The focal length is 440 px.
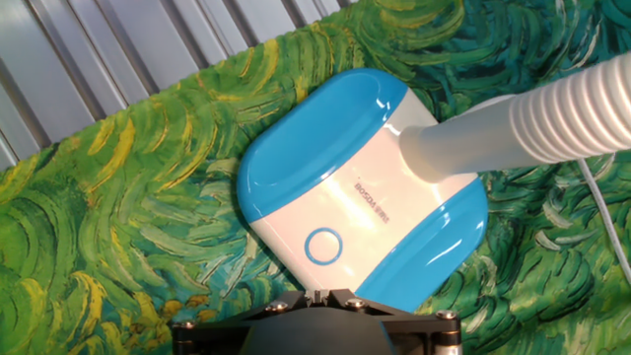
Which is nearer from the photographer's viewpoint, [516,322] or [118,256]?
[118,256]

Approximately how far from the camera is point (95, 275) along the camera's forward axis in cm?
30.3

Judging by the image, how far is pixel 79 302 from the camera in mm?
301

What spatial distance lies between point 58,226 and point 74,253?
0.070 ft

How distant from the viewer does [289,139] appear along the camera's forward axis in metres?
0.310

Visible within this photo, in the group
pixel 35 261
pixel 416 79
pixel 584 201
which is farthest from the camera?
pixel 584 201

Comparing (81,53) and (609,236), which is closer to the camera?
(81,53)

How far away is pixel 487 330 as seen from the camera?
36.1 centimetres

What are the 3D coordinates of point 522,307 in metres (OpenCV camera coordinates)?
(0.167, 0.102, 0.369)

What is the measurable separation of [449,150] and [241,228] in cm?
15.5

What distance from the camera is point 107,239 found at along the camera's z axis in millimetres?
305

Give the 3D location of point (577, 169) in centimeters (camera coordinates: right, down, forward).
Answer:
(22.3, -1.3, 38.7)

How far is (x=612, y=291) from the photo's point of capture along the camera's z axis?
386mm

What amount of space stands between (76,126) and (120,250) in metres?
0.090

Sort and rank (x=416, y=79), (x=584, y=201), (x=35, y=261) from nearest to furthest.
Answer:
(x=35, y=261) < (x=416, y=79) < (x=584, y=201)

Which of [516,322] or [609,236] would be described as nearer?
[516,322]

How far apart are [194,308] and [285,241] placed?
81mm

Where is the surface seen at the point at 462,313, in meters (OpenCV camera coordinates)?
(0.115, 0.103, 0.358)

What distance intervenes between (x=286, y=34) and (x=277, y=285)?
188 mm

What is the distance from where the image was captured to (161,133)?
0.315 metres

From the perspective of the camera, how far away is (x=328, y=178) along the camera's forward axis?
0.310m

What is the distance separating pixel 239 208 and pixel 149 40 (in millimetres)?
135

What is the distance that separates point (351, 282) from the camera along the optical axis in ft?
1.025
